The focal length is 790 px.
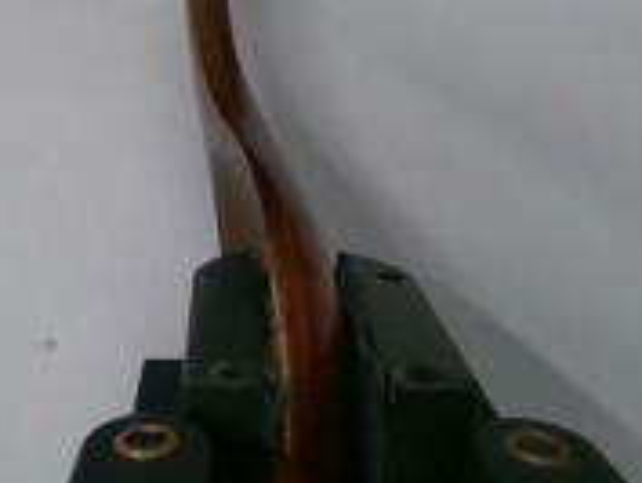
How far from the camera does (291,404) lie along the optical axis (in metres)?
0.076

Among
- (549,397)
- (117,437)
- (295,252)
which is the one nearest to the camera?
(117,437)

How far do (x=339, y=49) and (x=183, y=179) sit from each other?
1.31 inches

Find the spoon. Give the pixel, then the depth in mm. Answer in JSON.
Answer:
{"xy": [219, 96], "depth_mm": 113}

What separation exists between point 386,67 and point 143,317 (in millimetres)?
55

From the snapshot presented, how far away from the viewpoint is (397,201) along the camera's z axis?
121 mm

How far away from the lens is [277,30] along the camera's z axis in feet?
0.438

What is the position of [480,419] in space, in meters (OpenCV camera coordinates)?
(0.014, 0.016, 0.073)

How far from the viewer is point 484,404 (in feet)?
0.251

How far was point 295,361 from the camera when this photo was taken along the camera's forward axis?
3.13 inches

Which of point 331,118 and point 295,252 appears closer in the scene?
point 295,252

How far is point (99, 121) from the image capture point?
130 millimetres

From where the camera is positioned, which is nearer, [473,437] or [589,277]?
[473,437]

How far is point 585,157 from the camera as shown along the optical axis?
0.123 metres

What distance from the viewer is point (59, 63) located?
0.135 meters

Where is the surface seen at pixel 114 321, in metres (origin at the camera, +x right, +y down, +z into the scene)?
(-0.032, 0.012, 0.117)
